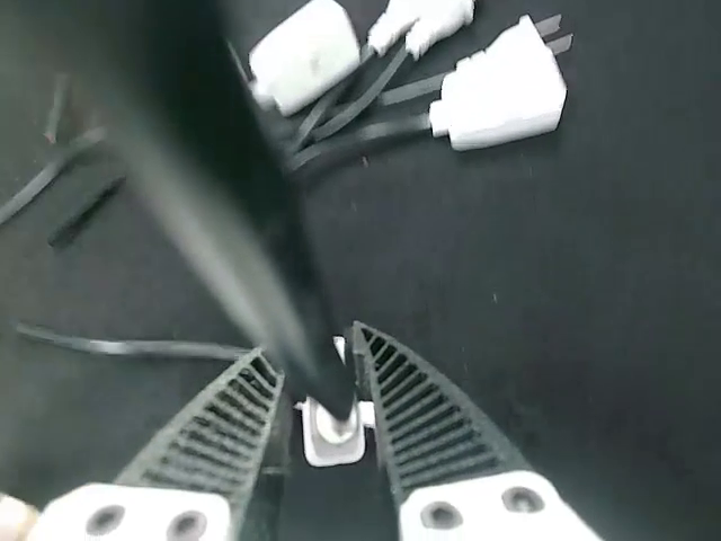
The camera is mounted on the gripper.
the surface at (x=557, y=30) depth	24.1 centimeters
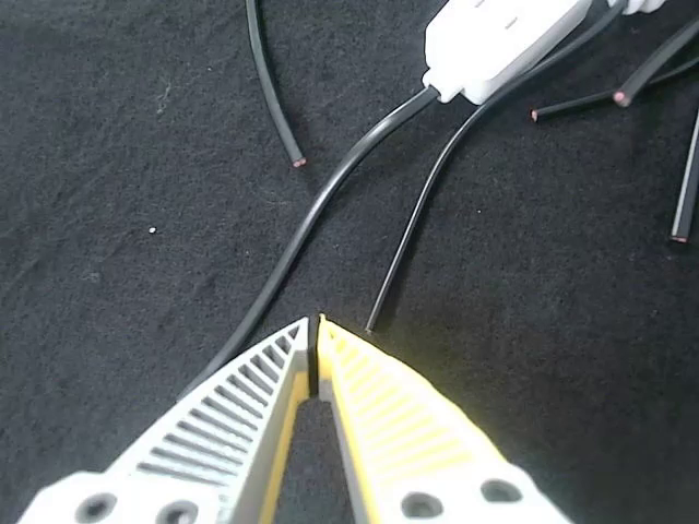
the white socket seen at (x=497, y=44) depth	14.1 centimeters
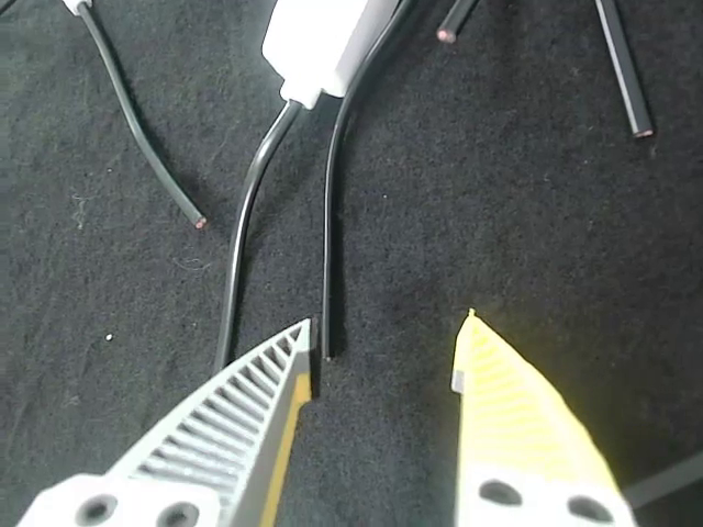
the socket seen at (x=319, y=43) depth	14.3 centimeters
